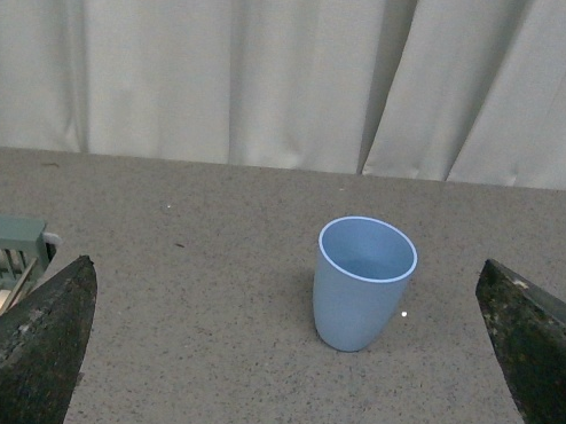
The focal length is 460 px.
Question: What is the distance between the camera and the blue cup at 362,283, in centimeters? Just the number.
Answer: 34.1

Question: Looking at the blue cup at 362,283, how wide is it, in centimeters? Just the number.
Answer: 7.1

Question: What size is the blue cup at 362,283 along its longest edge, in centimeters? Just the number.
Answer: 11.8

